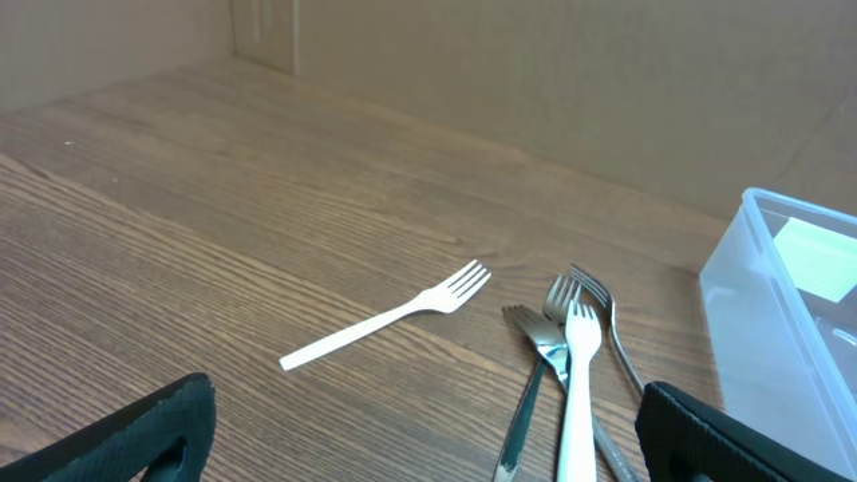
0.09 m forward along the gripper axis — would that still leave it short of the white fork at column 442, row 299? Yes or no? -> yes
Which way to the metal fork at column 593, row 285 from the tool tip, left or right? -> The answer is right.
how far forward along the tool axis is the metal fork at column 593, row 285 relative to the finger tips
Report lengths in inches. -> Still 10.2 in.
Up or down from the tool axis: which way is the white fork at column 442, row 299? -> Shift down.
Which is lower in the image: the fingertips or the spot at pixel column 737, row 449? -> The spot at pixel column 737, row 449 is lower in the image.
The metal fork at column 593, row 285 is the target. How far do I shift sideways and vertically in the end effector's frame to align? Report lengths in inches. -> You'd move 5.8 in right and 5.2 in down.
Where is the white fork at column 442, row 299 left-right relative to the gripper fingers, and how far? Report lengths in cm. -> Best guess: 1.0 cm right.
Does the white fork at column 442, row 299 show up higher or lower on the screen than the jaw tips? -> In the picture, the white fork at column 442, row 299 appears higher than the jaw tips.
